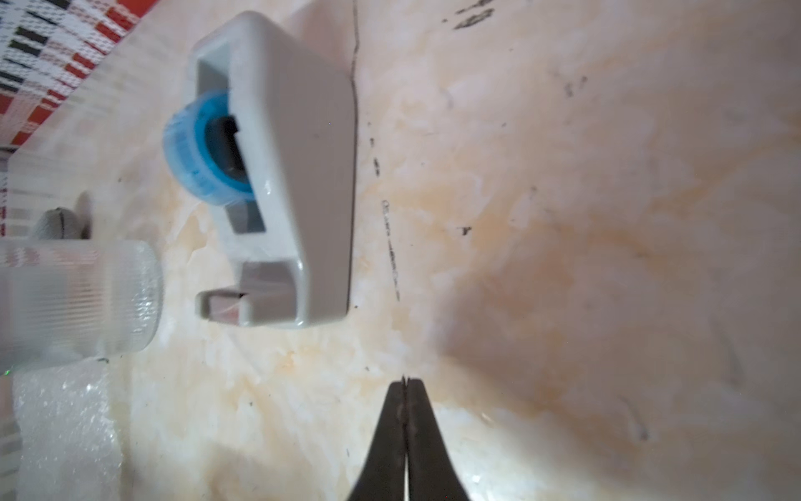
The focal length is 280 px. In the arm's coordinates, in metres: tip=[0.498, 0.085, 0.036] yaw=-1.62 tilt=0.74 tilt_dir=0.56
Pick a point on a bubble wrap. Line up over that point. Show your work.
Bubble wrap: pixel (71, 466)
Where the gripper would land: (428, 386)
Error right in the image ~ -0.387 m
Error up in the image ~ -0.132 m
Image right, in the arm's axes = (cos(yaw), sin(yaw)) = (cos(-1.62), sin(-1.62)) = (-0.049, -0.999)
Image up, in the arm's axes = (-sin(yaw), cos(yaw)) = (0.999, -0.049)
Move = error right * image right + error up * image up = -0.387 * (-0.049, -0.999) + (-0.132) * (0.999, -0.049) = (-0.113, 0.393) m
Goal = tip + move = (0.498, 0.085) + (-0.113, 0.393) = (0.385, 0.478) m
Length of the move = sqrt((-0.113)**2 + 0.393**2) = 0.409 m
Already lined up (within 0.02 m)? 0.409 >= 0.02, so no
